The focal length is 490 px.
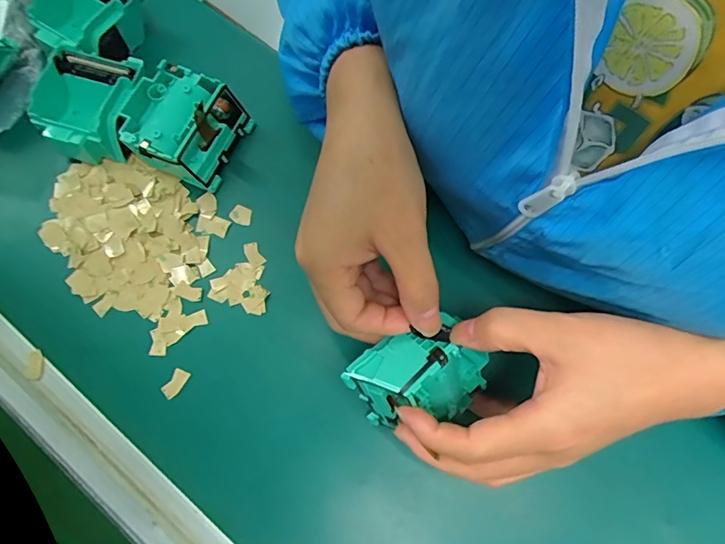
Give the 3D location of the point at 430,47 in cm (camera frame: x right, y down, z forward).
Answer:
(3.1, -10.4, 22.5)

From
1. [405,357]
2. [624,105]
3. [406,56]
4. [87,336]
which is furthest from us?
[87,336]

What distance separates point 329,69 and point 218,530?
0.292 m

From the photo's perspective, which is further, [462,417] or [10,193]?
[10,193]

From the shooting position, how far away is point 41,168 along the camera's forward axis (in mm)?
379

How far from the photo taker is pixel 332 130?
0.260m

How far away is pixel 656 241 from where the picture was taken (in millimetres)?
216

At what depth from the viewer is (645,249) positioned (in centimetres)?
22.0

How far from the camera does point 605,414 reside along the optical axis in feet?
0.764

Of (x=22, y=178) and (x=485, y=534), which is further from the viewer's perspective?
(x=22, y=178)

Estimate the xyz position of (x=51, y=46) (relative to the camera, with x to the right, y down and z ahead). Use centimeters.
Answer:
(-24.2, -17.6, 37.9)

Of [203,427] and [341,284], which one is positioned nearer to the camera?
[341,284]

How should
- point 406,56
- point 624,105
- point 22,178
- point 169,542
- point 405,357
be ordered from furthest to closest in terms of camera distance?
point 22,178 > point 169,542 > point 405,357 > point 406,56 > point 624,105

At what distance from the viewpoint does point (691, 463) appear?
0.319 metres

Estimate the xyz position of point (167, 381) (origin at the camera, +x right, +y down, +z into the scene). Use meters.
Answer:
(-0.135, 0.076, 0.337)

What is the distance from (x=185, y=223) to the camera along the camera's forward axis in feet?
1.207

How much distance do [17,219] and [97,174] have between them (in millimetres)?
70

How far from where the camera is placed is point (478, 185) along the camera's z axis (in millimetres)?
243

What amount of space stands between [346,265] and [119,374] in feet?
0.655

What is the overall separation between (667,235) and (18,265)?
16.53 inches

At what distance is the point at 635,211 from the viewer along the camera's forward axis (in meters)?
0.212

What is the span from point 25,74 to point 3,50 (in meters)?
0.022

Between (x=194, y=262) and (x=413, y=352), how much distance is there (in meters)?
0.184
